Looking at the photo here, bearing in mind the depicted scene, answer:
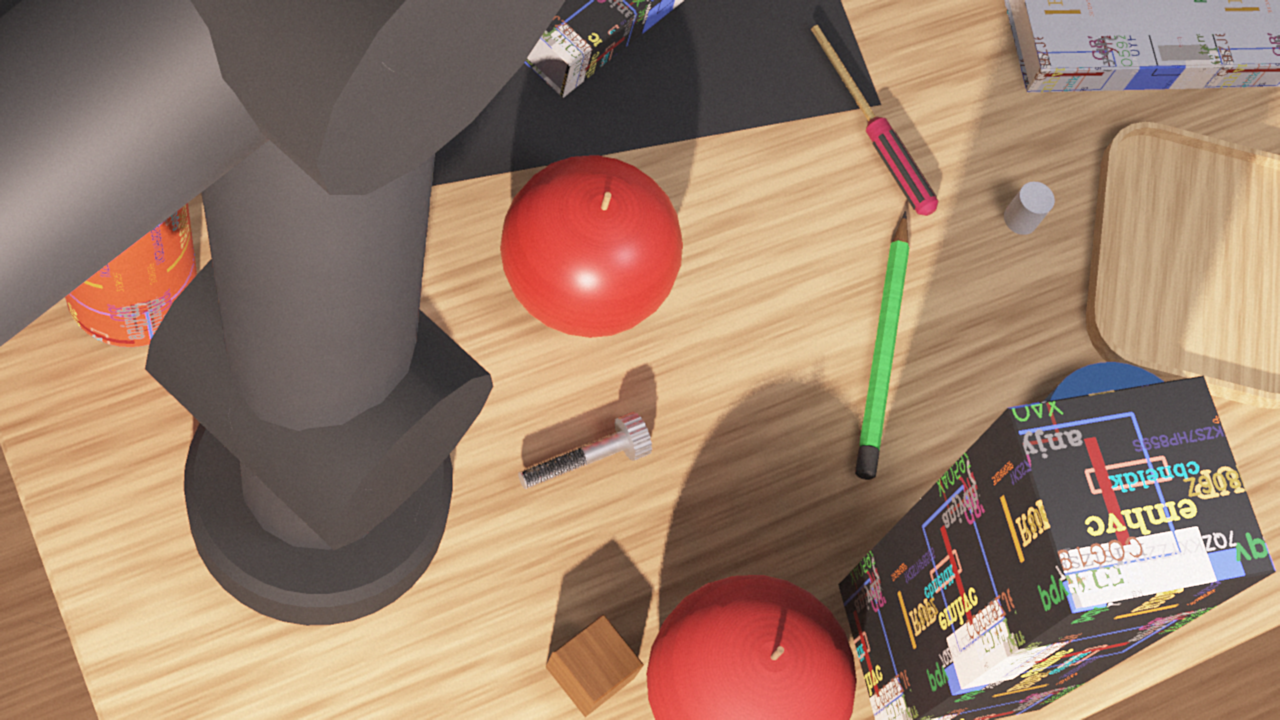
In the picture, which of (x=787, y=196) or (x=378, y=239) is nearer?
(x=378, y=239)

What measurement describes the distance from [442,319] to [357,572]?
131 millimetres

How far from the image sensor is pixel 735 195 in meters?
0.81

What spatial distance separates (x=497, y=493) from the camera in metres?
0.74

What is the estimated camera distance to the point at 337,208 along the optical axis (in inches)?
16.72

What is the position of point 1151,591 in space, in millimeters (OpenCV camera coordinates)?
(156, 71, 547)

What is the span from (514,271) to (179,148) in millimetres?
377

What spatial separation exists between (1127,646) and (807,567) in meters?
0.15

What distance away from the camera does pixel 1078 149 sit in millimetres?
853

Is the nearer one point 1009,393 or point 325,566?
point 325,566

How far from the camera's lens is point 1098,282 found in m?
0.81

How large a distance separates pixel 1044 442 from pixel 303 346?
230mm

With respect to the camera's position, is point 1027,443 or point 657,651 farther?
point 657,651

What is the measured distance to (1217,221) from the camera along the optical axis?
84.6 cm

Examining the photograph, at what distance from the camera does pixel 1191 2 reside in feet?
2.87

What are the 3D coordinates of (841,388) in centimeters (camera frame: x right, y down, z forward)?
(8.8, 1.2, 78.2)

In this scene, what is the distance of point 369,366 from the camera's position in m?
0.53
